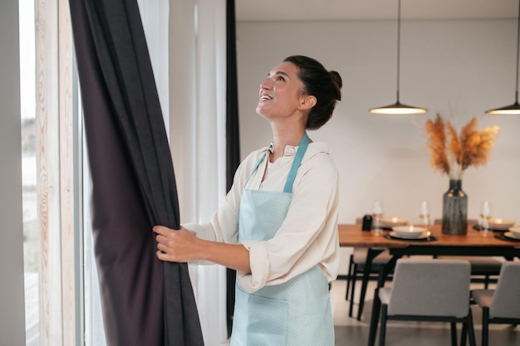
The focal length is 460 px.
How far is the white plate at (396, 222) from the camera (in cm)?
378.3
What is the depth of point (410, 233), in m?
3.21
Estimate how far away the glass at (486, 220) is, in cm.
349.6
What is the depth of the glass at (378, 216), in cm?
340.4
